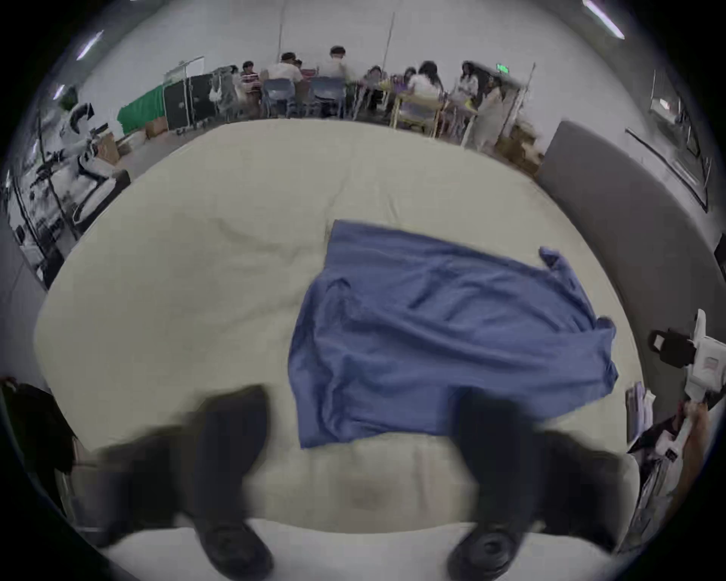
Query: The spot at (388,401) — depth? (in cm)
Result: 19.2
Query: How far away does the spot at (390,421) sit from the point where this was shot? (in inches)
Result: 7.0
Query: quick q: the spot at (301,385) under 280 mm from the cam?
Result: Yes
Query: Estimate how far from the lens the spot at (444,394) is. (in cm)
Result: 19.9
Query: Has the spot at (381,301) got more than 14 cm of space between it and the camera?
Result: Yes
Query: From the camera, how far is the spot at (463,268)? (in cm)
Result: 30.5
